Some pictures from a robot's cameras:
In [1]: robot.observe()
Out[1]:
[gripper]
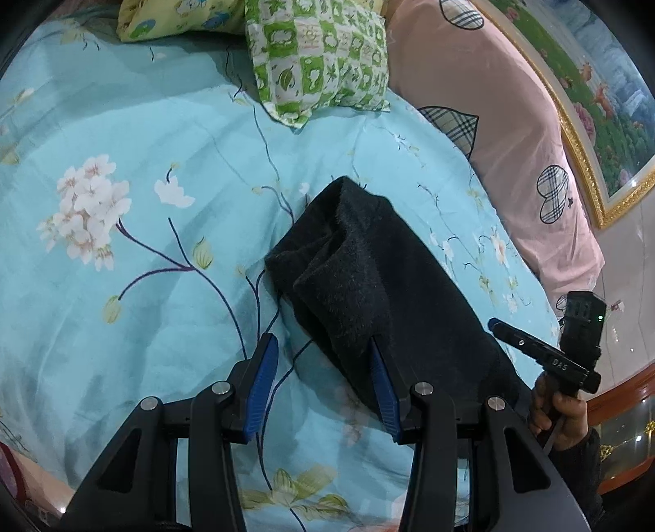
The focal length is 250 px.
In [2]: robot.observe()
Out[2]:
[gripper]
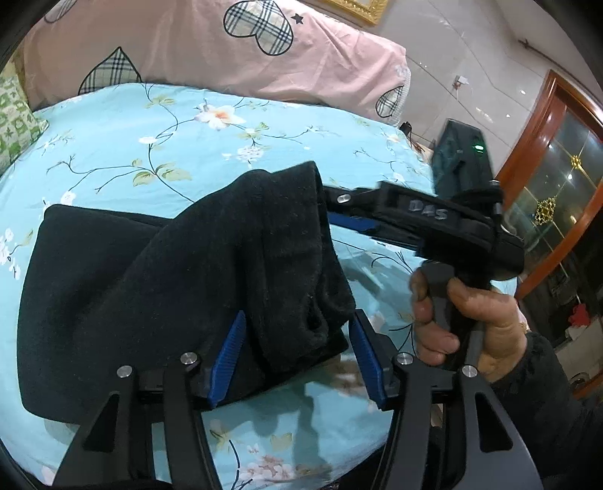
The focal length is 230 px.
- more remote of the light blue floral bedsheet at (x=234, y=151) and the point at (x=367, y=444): The light blue floral bedsheet at (x=234, y=151)
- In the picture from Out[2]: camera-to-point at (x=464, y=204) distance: 4.8 inches
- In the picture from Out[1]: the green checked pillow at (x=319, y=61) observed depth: 8.4 inches
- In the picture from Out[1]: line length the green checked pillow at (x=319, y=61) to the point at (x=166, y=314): 11.6 inches
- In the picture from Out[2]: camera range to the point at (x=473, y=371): 2.3 inches
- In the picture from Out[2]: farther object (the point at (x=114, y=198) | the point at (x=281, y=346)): The point at (x=114, y=198)
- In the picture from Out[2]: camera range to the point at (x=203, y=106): 16.0 inches
